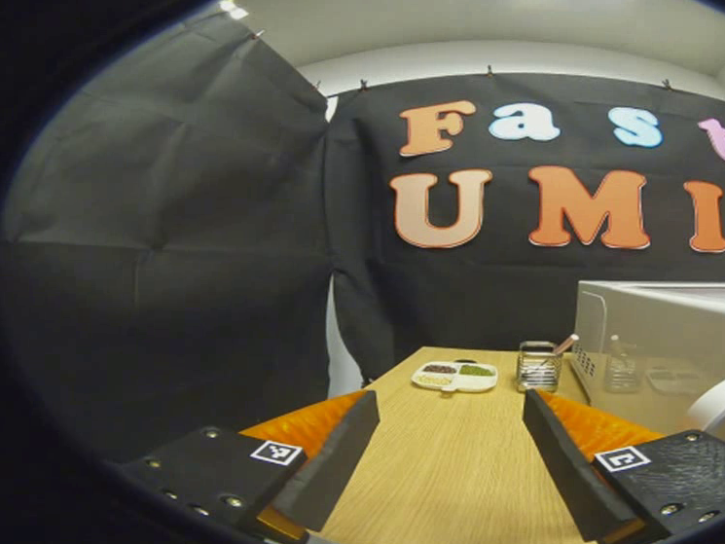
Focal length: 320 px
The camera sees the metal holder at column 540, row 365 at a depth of 474mm.
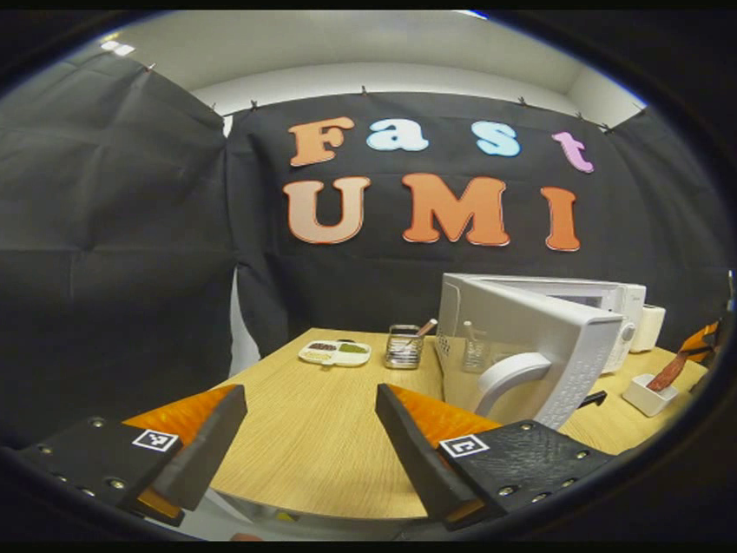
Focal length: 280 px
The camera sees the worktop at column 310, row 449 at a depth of 272mm.
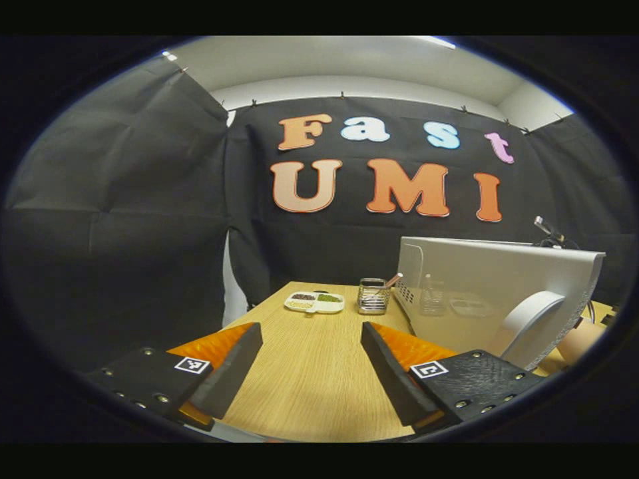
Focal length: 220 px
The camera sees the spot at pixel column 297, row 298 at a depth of 594mm.
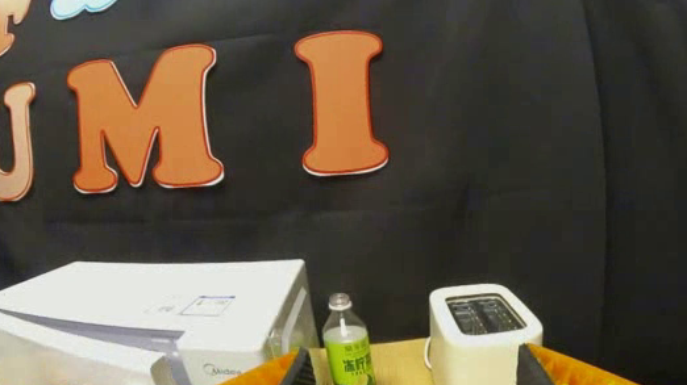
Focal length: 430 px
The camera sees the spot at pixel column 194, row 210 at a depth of 807mm.
